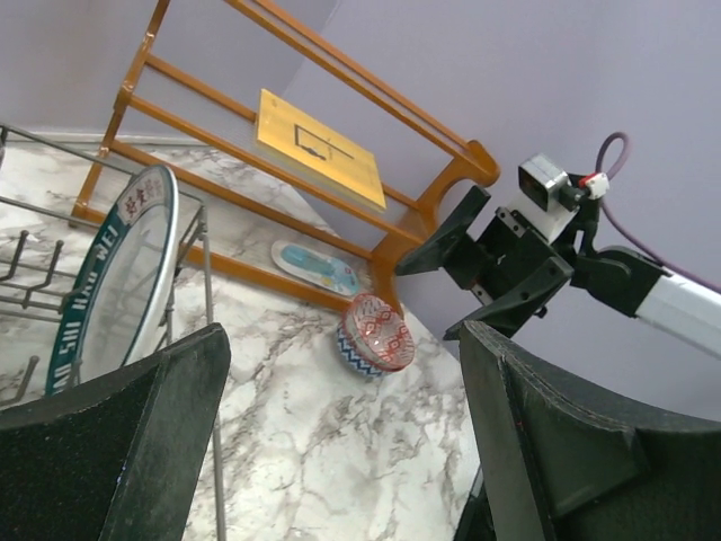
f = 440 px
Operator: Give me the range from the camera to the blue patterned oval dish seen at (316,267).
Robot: ~71.9 centimeters.
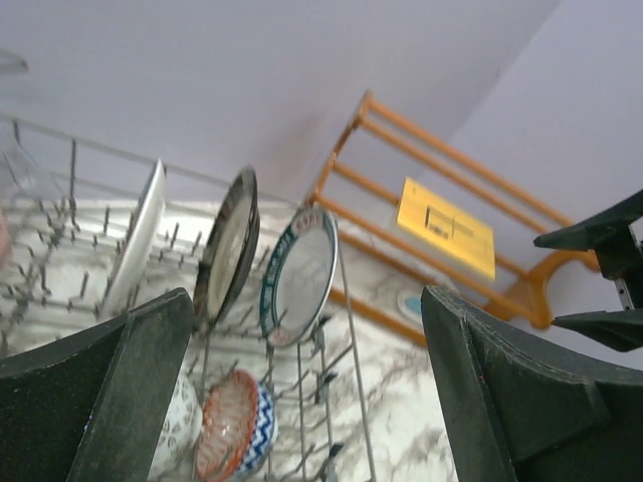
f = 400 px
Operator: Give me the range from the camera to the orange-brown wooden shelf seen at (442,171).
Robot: ~61.0 centimeters.
